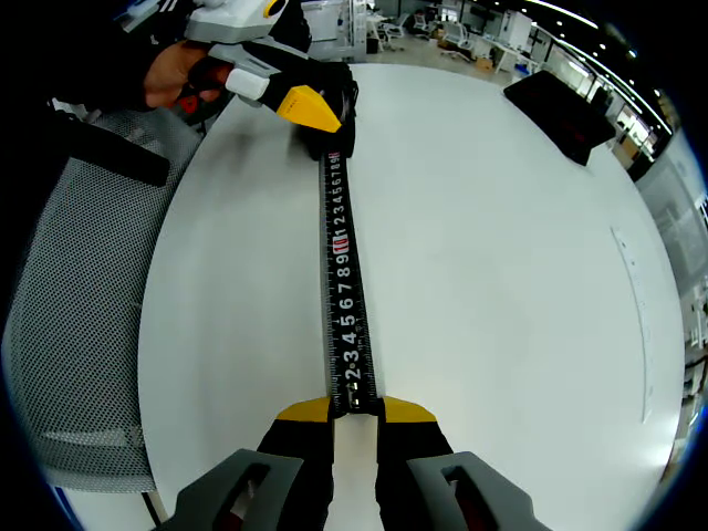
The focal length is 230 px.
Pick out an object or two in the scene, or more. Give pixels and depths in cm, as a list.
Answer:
- worktop (498, 277): 15.4 cm
- blade (341, 277): 13.6 cm

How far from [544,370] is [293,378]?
182mm

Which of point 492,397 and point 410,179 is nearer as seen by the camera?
point 492,397

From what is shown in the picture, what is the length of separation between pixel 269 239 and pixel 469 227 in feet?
0.516

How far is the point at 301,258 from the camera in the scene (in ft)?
0.529

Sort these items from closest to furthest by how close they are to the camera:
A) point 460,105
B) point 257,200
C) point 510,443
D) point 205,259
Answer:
1. point 510,443
2. point 205,259
3. point 257,200
4. point 460,105

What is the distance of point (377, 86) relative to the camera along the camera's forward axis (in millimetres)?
271

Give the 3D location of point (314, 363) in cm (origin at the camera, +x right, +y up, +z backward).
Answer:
(-2.6, -5.0, -13.5)

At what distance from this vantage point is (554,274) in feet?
0.504

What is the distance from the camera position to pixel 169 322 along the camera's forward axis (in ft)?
0.469

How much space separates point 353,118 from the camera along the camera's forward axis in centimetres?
18.0

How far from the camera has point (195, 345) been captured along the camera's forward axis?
13.7 centimetres

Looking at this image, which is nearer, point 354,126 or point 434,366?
point 434,366

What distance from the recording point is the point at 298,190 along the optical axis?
0.609 ft

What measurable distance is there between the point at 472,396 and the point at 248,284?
171 millimetres

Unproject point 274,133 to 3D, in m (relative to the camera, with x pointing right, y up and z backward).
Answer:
(-0.098, 0.176, -0.227)

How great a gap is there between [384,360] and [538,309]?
0.129m

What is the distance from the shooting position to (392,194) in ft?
0.597
